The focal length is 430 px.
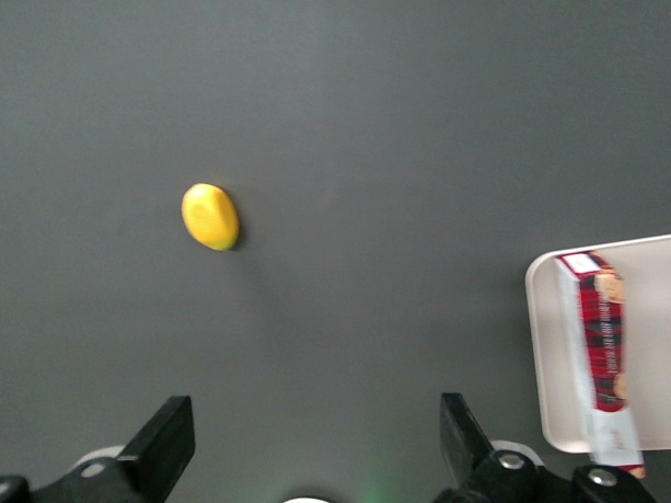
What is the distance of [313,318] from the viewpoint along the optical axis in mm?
553

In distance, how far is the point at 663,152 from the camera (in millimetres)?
423

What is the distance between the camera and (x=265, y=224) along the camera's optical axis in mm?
536

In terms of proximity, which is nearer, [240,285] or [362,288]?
[362,288]

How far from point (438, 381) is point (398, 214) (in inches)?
8.77

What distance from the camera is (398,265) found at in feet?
1.68

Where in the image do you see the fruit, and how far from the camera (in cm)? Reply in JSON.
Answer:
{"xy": [211, 215], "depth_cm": 51.7}

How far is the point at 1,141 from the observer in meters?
0.59

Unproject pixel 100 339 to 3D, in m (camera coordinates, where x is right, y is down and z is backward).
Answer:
(-0.352, 0.131, -0.637)

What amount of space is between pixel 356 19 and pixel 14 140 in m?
0.48

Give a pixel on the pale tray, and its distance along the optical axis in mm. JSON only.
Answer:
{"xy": [658, 331], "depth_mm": 465}

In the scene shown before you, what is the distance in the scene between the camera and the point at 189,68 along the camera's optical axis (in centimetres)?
50.8

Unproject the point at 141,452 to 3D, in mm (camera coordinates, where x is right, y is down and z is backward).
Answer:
(-52, 54, -113)

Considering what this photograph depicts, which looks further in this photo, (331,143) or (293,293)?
(293,293)

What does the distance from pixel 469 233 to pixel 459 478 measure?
39.3 cm

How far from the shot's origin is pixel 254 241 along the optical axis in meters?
0.55

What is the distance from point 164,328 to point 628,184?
23.80 inches

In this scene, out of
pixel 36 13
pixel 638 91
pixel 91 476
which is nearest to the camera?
pixel 91 476

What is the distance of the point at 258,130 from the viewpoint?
508 mm
